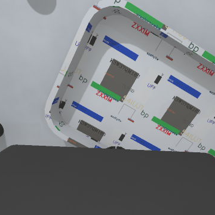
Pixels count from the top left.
depth reading for the tray at x=157, y=93 ... 160 mm
true distance the spot at x=171, y=95 to the tray at x=157, y=93 ... 15 mm
viewer distance to the spot at x=171, y=95 ... 158 mm
measured distance the spot at x=7, y=33 to the spot at x=67, y=133 ... 125 mm
est. distance the spot at x=179, y=58 to the spot at x=107, y=6 ... 84 mm
